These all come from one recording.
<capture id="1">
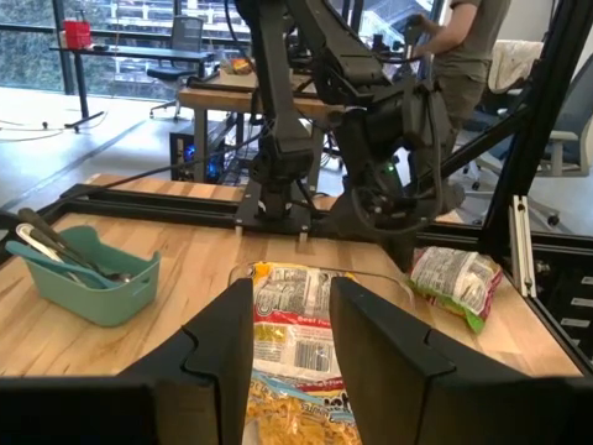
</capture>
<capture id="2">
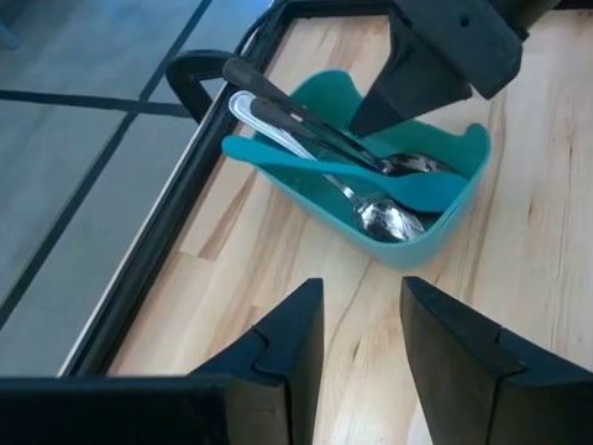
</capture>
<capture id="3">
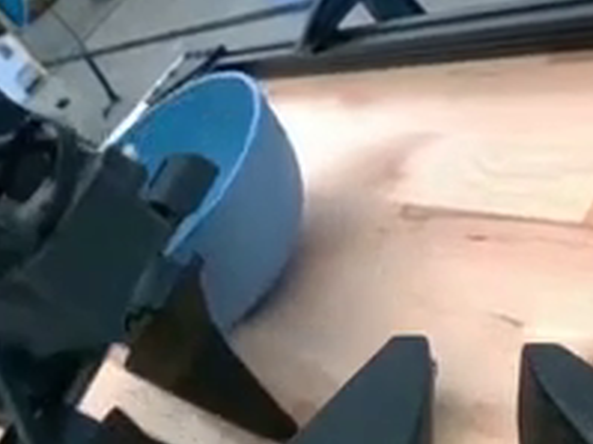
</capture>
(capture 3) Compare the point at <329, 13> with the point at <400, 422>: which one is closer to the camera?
the point at <400, 422>
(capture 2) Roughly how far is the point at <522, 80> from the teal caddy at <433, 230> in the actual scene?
0.19m
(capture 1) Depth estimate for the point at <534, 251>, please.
0.67m
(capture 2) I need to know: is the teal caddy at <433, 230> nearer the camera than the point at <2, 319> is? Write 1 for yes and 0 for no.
1
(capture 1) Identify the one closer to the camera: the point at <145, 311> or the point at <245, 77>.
the point at <145, 311>
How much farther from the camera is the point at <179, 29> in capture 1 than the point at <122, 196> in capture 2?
2.41m
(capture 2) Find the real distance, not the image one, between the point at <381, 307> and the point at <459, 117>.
0.17m
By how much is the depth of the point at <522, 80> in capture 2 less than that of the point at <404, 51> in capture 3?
0.23m
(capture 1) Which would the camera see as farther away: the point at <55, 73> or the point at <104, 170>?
the point at <55, 73>
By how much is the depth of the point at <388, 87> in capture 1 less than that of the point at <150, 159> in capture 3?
0.07m
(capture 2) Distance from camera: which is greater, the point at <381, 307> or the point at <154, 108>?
the point at <154, 108>
